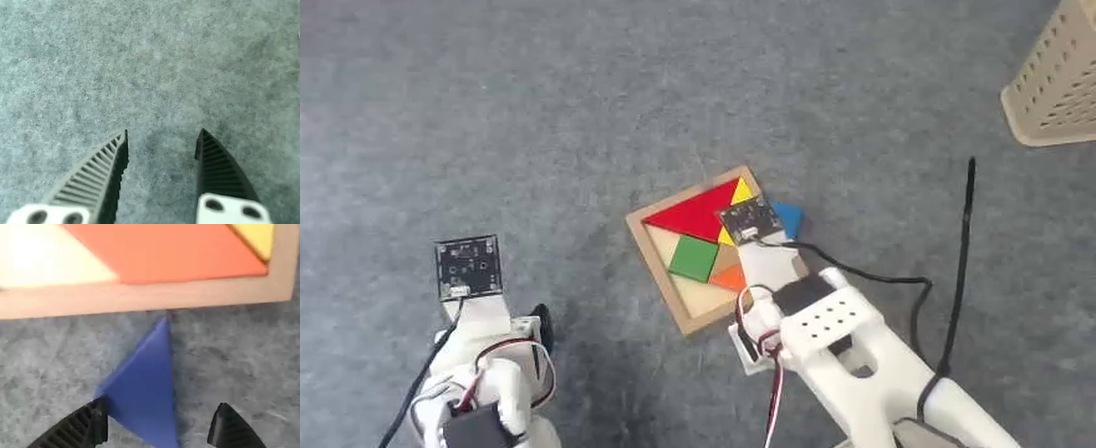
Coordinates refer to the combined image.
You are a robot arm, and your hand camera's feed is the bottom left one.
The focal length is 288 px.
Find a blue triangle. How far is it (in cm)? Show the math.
Pixel: (144, 380)
Edges: (95, 396), (173, 389)
Size in pixels = √((173 - 95)² + (396 - 389)²) = 78 px
Real size ≈ 3.3 cm
Distance from the camera = focal length × real size / size in pixels = 288 × 3.3 / 78 = 12.2 cm
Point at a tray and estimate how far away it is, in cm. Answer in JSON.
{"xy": [112, 300], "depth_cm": 10.3}
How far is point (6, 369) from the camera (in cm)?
12.3
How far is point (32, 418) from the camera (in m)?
0.13
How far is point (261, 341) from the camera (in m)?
0.12
